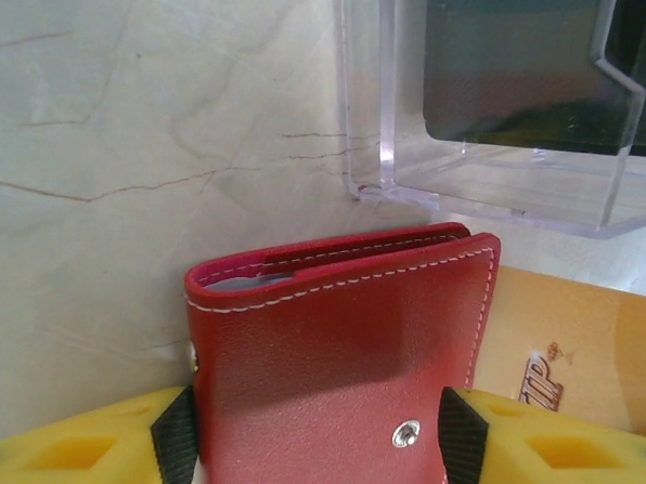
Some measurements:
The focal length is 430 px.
What's the distance from my viewpoint to the pale marbled table at column 106, row 118? Report lengths in mm. 65 mm
which one is more distant the spot at column 265, row 142 or the spot at column 608, row 334 the spot at column 608, row 334
In terms of distance from the camera, by what margin does the spot at column 520, row 335 exceed the spot at column 361, row 145? Report lengths in mm. 25 mm
How far is the pale marbled table at column 106, row 118 away from the spot at column 323, row 475? Report lengths in mm. 91 mm
Quick one: depth of the spot at column 323, row 475? Report lengths in mm. 102 mm
How far does the camera sit from the spot at column 4, row 345? Report lengths in mm. 68 mm
